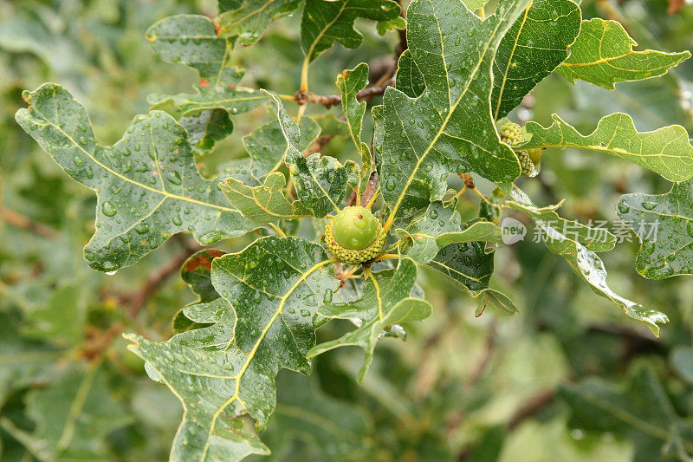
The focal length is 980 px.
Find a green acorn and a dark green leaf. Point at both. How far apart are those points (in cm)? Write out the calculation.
Green acorn: at (354, 236), depth ≈ 25.3 cm
Dark green leaf: at (132, 179), depth ≈ 27.1 cm
Gap in the image plane ≈ 6.3 cm
Depth gap = 27.1 - 25.3 = 1.8 cm
Straight-line distance = √(gap in the image plane² + depth gap²) = √(6.3² + 1.8²) = 6.6 cm
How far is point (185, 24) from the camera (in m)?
0.311
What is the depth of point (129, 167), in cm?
27.1
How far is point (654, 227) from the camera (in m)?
0.276
